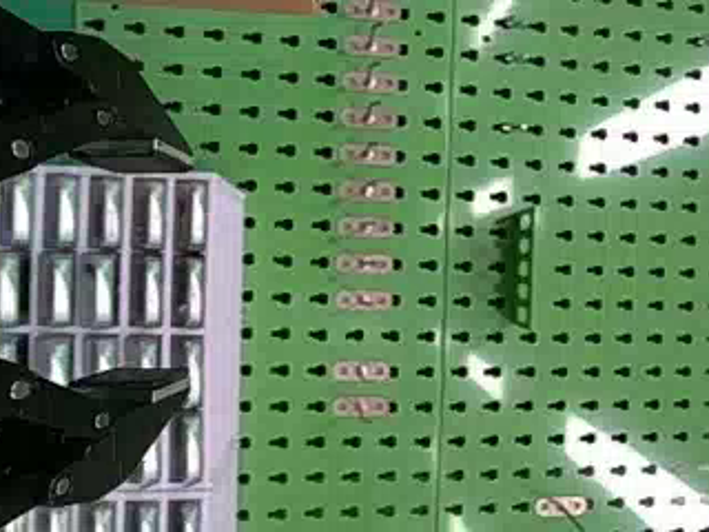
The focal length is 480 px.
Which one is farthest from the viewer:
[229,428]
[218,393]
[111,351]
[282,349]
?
[282,349]

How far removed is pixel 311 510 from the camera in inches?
29.17

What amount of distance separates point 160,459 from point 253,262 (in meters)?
0.29

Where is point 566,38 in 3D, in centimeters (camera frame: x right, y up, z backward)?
(33.9, 36.4, -73.8)

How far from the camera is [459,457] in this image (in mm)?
731

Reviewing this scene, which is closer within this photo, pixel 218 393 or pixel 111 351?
pixel 111 351

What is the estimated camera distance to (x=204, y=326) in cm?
55.1

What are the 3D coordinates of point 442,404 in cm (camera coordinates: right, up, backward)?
(13.6, -21.5, -72.9)

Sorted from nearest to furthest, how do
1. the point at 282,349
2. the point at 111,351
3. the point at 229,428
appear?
1. the point at 111,351
2. the point at 229,428
3. the point at 282,349

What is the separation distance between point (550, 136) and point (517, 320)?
0.980ft

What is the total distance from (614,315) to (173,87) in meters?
0.76

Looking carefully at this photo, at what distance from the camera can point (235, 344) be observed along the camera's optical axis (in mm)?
691

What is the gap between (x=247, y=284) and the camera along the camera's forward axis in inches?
28.38

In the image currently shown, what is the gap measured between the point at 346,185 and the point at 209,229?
9.78 inches

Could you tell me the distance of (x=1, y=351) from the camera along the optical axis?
1.711 ft

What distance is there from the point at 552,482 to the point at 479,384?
20.3 cm

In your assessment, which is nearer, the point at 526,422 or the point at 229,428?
the point at 229,428

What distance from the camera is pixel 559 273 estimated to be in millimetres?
735

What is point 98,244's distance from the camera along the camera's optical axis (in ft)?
1.80

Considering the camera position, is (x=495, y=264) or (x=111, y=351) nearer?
(x=111, y=351)

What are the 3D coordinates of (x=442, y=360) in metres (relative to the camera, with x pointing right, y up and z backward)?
(0.136, -0.145, -0.728)

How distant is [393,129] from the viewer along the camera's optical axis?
0.73m

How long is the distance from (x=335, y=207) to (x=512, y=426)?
44.0 centimetres
